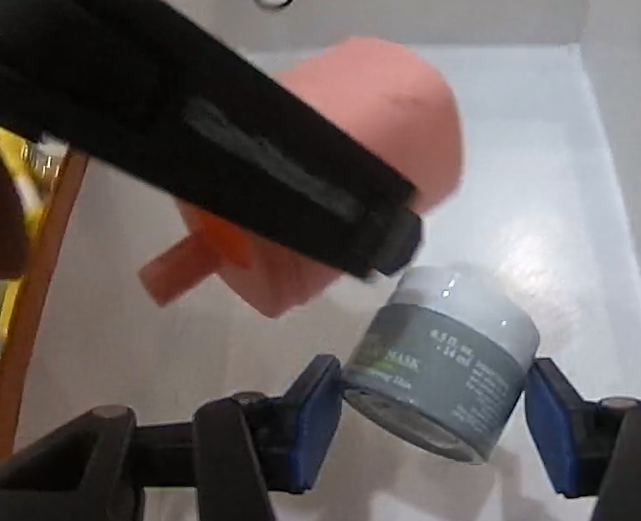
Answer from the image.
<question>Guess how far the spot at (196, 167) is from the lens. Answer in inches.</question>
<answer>roughly 3.5 in</answer>
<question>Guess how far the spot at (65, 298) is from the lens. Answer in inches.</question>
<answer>roughly 7.2 in</answer>
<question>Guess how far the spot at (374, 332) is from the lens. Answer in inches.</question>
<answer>roughly 5.2 in</answer>
